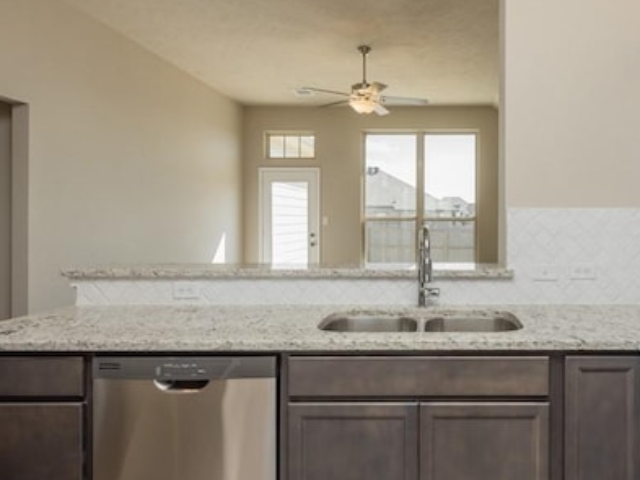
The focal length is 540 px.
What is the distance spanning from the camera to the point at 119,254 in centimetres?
506

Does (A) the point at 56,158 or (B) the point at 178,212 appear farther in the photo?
(B) the point at 178,212

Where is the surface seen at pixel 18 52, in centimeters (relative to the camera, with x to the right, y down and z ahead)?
(-201, -127, 396)

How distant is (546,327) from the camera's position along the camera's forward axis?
1886 mm

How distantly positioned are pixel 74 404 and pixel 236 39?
13.2 feet

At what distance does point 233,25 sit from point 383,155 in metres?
3.65

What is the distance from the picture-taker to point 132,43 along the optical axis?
17.3ft

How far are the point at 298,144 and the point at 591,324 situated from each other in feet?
21.7

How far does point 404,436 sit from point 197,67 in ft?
17.3

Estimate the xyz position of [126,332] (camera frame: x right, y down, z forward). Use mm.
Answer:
(-667, 326, 1993)

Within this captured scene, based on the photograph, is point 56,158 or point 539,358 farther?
point 56,158

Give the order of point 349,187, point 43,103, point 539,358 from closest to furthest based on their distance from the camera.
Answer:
point 539,358, point 43,103, point 349,187

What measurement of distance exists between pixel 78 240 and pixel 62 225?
0.73 feet

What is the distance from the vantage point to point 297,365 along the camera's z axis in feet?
5.93

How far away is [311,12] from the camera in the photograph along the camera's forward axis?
4385mm

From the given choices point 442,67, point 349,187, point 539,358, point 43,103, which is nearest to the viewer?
point 539,358

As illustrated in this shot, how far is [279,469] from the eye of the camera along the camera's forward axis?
1.82m

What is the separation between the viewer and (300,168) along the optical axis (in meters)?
8.11

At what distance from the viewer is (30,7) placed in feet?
13.3

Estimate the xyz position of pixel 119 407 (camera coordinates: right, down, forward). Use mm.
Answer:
(-650, 554, 1876)

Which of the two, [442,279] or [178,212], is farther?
[178,212]

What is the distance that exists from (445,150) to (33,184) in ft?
17.8

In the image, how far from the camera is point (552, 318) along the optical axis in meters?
2.07
